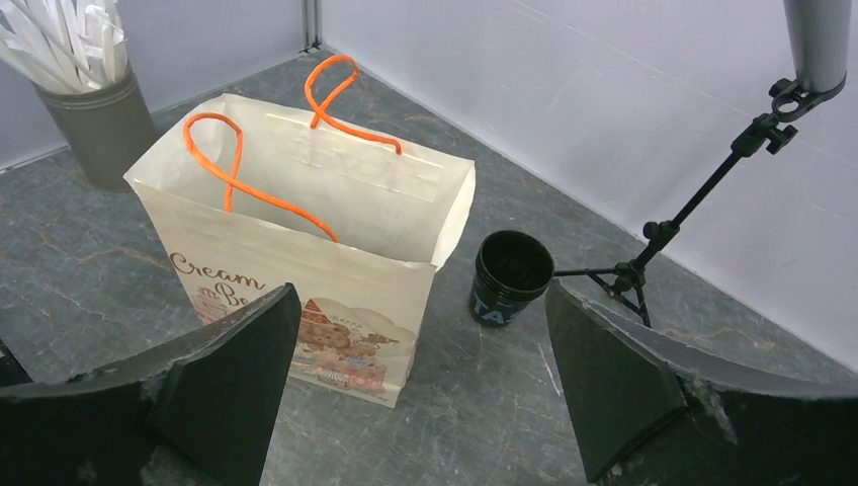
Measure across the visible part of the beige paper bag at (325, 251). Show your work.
Actual size ≈ 20.4 cm
Opposite edges: (136, 191), (430, 284)
Apparent size = √((430 - 136)² + (284 - 191)²) = 308 px
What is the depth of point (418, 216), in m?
0.402
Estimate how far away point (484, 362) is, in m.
0.537
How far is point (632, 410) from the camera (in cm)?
8.8
